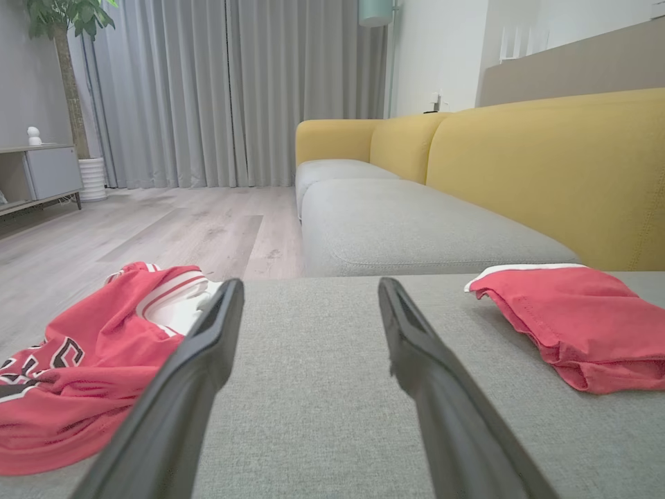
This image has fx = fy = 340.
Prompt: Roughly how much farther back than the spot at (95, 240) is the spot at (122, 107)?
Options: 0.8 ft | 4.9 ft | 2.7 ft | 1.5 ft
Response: 4.9 ft

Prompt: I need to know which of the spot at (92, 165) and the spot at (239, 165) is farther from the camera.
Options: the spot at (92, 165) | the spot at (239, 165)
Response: the spot at (239, 165)

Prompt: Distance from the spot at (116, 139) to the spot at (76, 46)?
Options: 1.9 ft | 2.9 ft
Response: 2.9 ft

